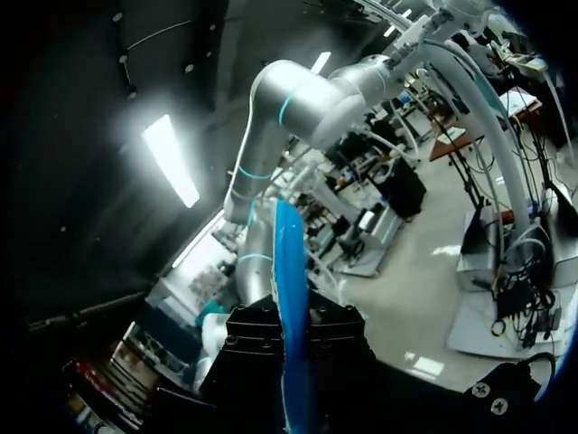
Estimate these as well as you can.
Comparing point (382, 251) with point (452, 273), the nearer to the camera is point (452, 273).
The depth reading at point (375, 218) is 6 feet.
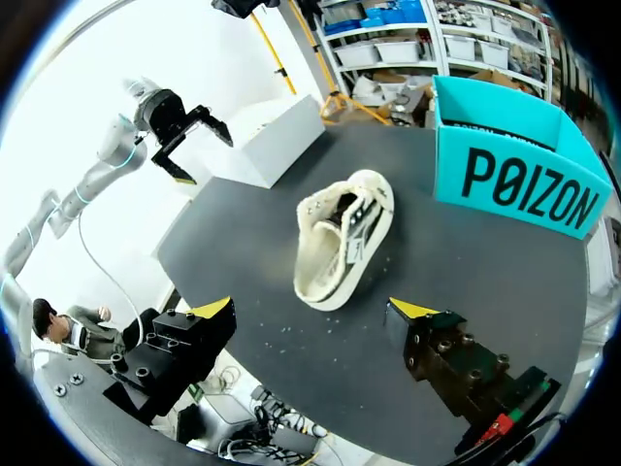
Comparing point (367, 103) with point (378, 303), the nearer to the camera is point (378, 303).
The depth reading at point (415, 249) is 1 foot.
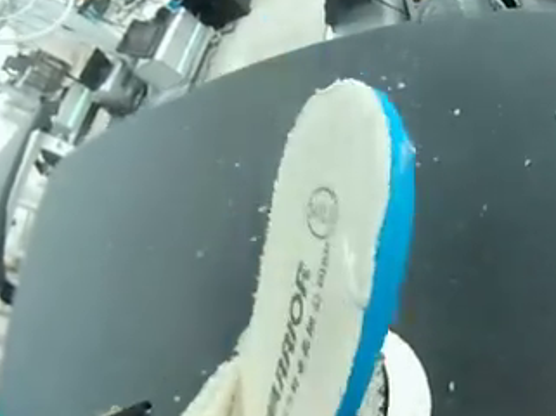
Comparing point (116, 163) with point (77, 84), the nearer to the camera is point (116, 163).
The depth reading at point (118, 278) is 1 foot.
